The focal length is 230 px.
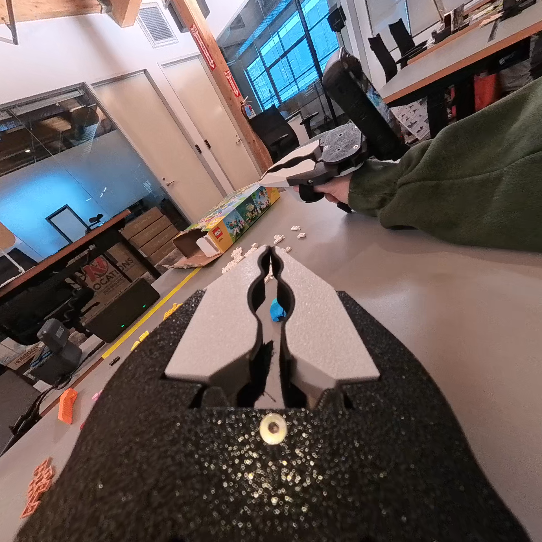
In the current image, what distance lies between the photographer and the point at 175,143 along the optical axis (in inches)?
154.01

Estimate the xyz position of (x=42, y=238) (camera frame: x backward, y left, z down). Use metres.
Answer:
(-2.875, 2.893, -0.416)

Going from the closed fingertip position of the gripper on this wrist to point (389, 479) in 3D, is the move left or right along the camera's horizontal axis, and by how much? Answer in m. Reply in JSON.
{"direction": "right", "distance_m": 0.022}

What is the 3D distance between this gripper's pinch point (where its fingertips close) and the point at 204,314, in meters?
0.079

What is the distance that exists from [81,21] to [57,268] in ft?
12.587

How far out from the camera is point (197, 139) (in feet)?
13.468

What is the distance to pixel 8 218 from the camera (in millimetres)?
2682

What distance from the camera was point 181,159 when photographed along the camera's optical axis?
399.0cm

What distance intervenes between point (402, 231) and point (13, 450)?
590mm

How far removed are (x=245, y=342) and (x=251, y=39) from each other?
6386 mm

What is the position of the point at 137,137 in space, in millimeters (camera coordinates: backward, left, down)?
(-3519, 2064, -2073)

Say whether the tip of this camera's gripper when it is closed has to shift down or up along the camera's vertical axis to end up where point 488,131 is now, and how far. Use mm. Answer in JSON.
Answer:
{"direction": "up", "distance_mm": 102}

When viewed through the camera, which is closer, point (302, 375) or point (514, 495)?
point (302, 375)

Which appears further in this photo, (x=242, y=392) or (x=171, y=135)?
(x=171, y=135)

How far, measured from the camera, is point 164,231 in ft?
12.571

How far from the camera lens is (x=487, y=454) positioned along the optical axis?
0.360ft

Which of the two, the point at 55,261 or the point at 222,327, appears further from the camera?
the point at 55,261

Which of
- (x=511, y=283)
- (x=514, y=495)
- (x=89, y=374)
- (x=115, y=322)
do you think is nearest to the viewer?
(x=514, y=495)

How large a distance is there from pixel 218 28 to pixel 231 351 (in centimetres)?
572.3

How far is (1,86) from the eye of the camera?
2.543 metres

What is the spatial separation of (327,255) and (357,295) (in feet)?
0.300

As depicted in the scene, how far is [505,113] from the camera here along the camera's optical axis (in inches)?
7.25

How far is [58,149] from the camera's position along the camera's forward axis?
9.648 ft

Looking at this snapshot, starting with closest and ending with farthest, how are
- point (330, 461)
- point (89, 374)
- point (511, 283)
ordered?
point (330, 461), point (511, 283), point (89, 374)

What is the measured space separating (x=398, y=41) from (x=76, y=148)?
4456mm

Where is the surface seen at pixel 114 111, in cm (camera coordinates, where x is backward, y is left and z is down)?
(-330.6, 227.6, -231.3)

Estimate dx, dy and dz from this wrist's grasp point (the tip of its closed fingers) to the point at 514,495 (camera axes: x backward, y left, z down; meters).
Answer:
(0.054, -0.104, 0.111)
